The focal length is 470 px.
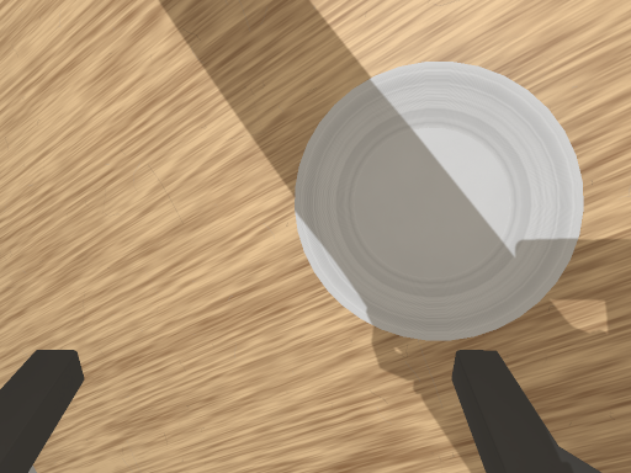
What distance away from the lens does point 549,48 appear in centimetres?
30.7

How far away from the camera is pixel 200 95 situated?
15.44 inches

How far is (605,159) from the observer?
1.016 feet

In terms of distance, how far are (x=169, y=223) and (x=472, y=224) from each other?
0.850ft

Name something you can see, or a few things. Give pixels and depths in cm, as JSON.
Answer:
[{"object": "plate", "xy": [439, 201], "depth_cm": 34.5}]

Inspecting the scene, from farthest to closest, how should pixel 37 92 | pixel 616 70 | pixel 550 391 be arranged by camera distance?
pixel 37 92
pixel 550 391
pixel 616 70

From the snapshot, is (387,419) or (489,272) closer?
(489,272)

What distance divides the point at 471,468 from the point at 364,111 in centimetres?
29.5

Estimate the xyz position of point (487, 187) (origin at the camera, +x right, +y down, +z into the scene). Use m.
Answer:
(0.120, -0.034, 0.332)

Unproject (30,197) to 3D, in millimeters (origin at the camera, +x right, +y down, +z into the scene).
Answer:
(-285, -39, 474)

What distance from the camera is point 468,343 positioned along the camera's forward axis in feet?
1.192

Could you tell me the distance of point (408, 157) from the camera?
345mm

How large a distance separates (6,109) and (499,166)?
45.3 centimetres

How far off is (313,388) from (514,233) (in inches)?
8.36

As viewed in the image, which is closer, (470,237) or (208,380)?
(470,237)

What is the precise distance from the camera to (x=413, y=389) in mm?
386

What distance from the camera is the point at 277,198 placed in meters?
0.389

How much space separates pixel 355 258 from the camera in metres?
0.368
